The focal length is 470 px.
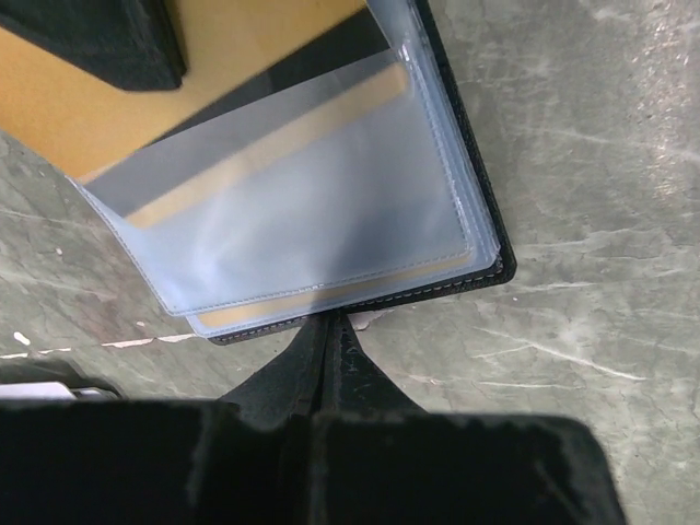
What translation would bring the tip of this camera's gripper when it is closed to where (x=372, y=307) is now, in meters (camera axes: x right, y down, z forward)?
(0.012, -0.004, -0.004)

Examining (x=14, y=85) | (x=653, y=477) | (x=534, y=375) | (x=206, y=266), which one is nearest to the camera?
(x=14, y=85)

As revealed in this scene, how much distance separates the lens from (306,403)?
77 millimetres

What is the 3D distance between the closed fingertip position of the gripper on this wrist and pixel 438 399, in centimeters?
5.2

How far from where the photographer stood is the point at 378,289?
0.425ft

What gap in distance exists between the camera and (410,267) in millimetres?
124

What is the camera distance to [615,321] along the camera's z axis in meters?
0.135

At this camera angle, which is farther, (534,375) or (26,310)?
(26,310)

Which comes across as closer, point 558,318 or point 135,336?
point 558,318

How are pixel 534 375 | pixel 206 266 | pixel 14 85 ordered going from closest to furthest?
1. pixel 14 85
2. pixel 206 266
3. pixel 534 375

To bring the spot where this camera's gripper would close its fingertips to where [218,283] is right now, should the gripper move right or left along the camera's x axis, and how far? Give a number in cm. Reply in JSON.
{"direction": "left", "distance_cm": 3.2}

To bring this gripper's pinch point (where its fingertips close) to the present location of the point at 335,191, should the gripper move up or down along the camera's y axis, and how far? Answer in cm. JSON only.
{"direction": "up", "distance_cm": 3.6}

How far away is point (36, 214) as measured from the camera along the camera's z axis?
15.0 cm

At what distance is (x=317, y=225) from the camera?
12.0cm

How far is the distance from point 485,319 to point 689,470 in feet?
0.339

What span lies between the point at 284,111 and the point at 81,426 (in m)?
0.087

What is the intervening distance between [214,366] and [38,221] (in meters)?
0.077

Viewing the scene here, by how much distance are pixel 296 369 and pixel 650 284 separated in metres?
0.098

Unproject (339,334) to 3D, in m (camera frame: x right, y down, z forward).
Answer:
(-0.003, 0.018, 0.118)

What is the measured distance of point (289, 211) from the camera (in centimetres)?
12.0

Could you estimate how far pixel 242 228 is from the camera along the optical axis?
124mm

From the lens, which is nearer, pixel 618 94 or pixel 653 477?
pixel 618 94

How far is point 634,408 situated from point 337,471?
15.9cm

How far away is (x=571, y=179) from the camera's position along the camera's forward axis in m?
0.113

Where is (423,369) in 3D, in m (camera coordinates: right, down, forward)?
(0.025, 0.036, 0.160)

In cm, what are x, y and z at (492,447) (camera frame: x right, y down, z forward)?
(1.0, 1.3, 3.2)

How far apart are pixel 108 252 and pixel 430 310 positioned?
10.5 cm
